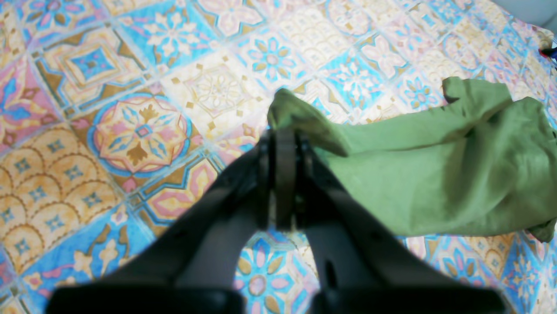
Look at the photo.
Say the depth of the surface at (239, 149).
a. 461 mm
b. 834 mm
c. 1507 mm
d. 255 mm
d
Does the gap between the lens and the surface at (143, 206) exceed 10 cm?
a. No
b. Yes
b
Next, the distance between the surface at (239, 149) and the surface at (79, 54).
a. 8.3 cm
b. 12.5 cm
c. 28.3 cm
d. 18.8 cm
d
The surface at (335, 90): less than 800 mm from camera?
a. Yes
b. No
a
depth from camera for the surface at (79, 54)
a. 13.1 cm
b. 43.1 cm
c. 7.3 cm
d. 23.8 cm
d
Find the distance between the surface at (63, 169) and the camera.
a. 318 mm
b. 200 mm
b
